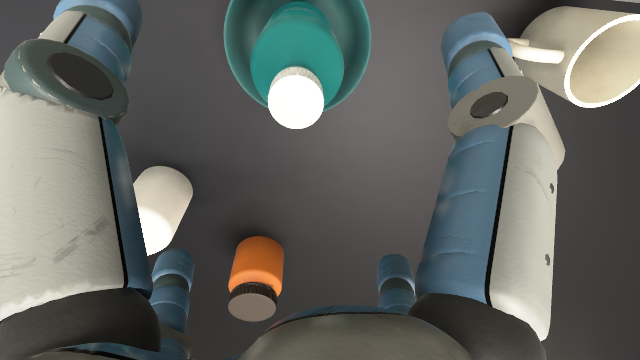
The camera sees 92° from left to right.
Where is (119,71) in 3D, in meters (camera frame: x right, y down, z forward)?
(-0.053, -0.029, 0.082)

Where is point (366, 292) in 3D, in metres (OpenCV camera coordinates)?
(0.084, 0.204, 0.564)

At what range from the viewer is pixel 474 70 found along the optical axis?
0.089m

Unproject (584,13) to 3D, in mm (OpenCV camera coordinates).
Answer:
(232, -146, 273)

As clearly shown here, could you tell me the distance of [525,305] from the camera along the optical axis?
0.160 ft

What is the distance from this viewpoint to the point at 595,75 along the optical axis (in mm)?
307

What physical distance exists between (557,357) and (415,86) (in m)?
0.801

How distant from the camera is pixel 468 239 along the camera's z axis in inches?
2.20

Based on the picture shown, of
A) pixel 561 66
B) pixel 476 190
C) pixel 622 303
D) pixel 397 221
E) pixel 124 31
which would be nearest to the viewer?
pixel 476 190

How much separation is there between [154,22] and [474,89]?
1.074 feet

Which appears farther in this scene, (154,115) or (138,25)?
(154,115)

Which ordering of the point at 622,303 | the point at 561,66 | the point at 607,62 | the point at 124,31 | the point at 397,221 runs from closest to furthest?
the point at 124,31, the point at 561,66, the point at 607,62, the point at 397,221, the point at 622,303

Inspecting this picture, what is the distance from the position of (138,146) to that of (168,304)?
297mm

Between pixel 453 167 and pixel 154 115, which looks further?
pixel 154 115

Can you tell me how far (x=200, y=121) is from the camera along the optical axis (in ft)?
1.196

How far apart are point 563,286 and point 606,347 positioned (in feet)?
1.048

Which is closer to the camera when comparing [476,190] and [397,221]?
[476,190]

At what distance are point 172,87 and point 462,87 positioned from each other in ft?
1.088

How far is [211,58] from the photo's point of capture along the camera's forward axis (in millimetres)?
326

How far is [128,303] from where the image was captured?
4.9 centimetres

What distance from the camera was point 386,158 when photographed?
405 millimetres

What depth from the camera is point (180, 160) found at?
1.289ft

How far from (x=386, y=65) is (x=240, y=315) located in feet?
1.190
